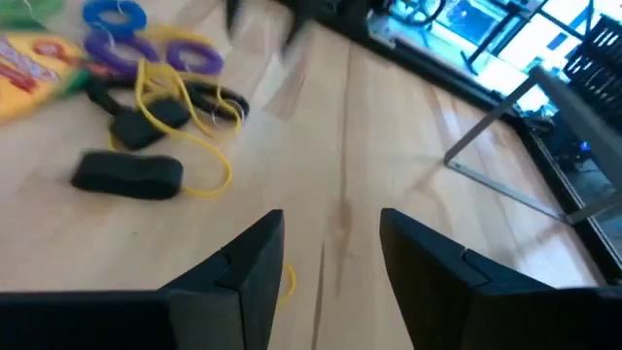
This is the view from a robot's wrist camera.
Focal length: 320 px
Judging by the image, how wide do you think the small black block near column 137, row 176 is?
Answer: 2.3 cm
